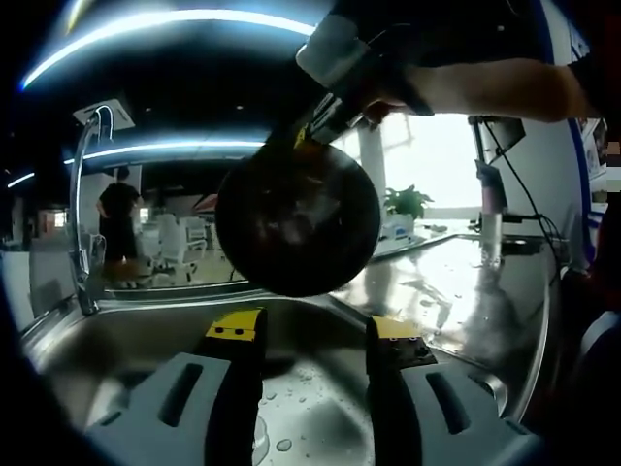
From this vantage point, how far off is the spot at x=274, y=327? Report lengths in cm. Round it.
around 31 cm

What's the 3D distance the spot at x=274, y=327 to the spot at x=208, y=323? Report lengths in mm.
around 111 mm

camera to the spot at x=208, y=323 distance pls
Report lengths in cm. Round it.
around 27 cm

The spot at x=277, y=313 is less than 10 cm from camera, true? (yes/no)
no

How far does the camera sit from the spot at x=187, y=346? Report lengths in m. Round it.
around 0.25 m

